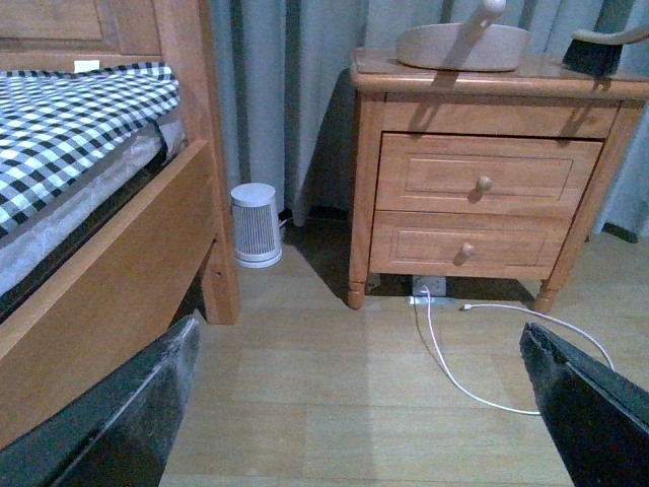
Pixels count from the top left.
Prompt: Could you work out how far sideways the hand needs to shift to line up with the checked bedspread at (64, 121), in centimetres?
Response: left by 24.7

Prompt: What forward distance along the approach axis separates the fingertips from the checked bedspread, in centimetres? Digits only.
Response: 30.2

